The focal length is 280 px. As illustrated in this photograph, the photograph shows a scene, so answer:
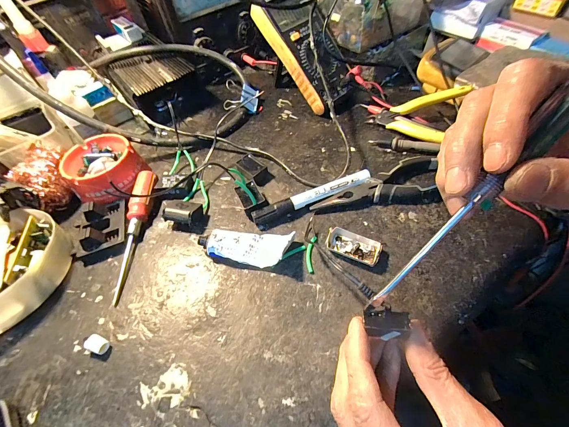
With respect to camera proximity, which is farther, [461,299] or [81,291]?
[81,291]

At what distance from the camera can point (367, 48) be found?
402 mm

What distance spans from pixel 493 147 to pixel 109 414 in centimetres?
30.3

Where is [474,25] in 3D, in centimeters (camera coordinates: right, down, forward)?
(26.9, -26.7, 40.0)

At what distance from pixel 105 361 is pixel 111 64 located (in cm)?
42.4

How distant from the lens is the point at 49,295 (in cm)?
26.7

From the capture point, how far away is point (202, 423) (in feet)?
0.65

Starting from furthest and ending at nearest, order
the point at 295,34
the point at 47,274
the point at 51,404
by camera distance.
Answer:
the point at 295,34
the point at 47,274
the point at 51,404

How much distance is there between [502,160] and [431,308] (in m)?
0.14

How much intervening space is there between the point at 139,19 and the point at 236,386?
0.60 metres

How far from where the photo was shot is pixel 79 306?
0.26m

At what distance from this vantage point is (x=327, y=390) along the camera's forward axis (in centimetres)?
20.7

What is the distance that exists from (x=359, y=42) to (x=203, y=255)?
352 millimetres

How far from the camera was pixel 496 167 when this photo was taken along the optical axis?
5.60 inches

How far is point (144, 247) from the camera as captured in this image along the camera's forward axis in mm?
297

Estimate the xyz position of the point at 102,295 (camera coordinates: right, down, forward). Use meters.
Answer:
(-0.173, 0.077, 0.267)

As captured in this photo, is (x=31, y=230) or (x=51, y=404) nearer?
(x=51, y=404)

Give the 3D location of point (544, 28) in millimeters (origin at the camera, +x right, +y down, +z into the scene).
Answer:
(349, -248, 378)

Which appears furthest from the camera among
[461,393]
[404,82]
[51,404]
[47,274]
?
[404,82]

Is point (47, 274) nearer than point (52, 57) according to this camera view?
Yes

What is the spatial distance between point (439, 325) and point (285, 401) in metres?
0.14

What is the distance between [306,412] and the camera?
0.20 metres

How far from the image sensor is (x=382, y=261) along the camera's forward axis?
10.44 inches
